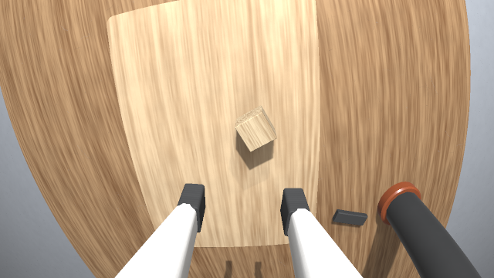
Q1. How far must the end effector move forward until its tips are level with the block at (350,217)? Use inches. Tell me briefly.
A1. The along-axis distance from the fingertips to the block at (350,217) works out to 8.4 in.

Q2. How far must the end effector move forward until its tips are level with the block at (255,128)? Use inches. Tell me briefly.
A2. The along-axis distance from the fingertips to the block at (255,128) works out to 7.7 in.

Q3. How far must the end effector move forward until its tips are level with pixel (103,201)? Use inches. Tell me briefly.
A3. The along-axis distance from the fingertips to pixel (103,201) works out to 9.3 in.

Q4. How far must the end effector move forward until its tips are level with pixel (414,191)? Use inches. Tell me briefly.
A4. The along-axis distance from the fingertips to pixel (414,191) works out to 8.0 in.

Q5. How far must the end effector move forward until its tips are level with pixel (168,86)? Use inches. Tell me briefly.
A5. The along-axis distance from the fingertips to pixel (168,86) works out to 9.5 in.

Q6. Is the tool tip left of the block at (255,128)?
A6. Yes

